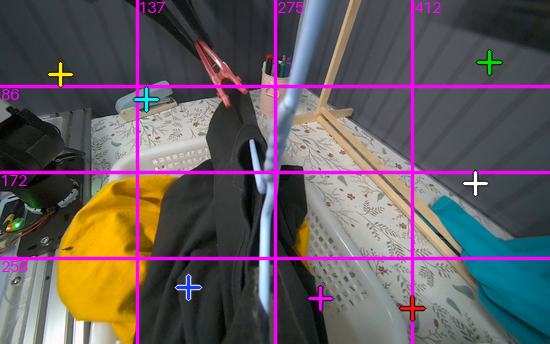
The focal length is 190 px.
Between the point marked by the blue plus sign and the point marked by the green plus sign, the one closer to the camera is the point marked by the blue plus sign.
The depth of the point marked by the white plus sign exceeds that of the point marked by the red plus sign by 15.9 cm.
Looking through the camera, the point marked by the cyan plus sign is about 52.1 cm away.
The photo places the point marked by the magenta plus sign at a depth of 27.3 cm.
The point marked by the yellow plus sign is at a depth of 47.0 cm.
